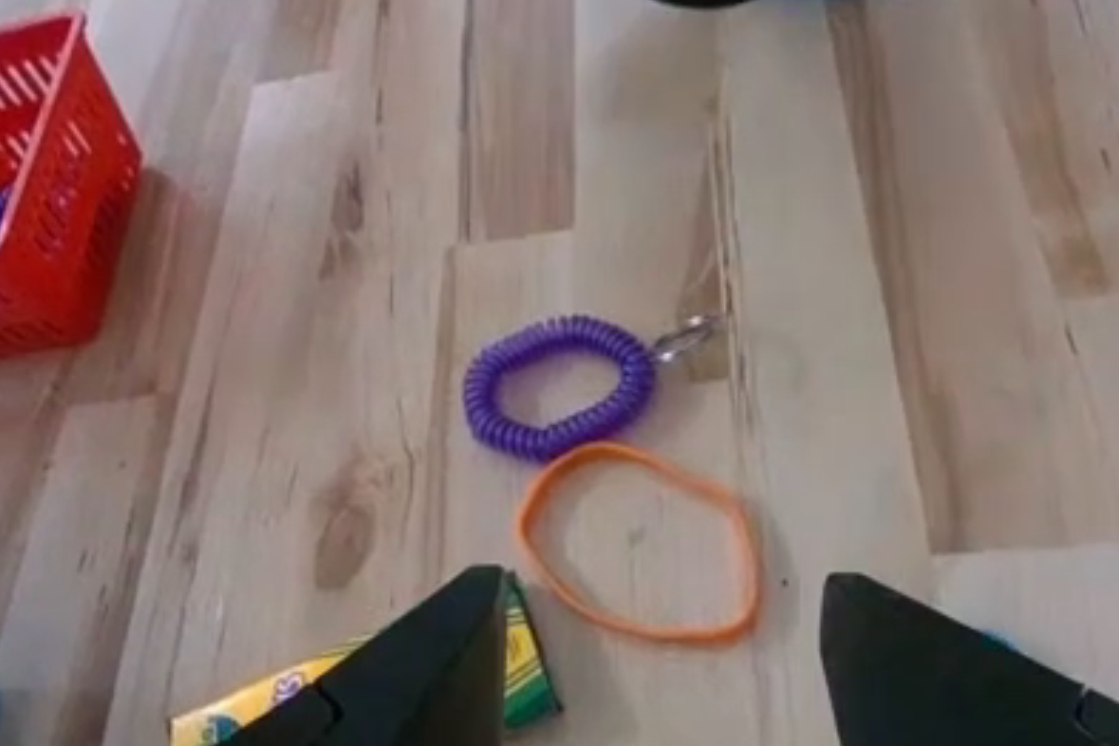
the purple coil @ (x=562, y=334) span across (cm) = 5
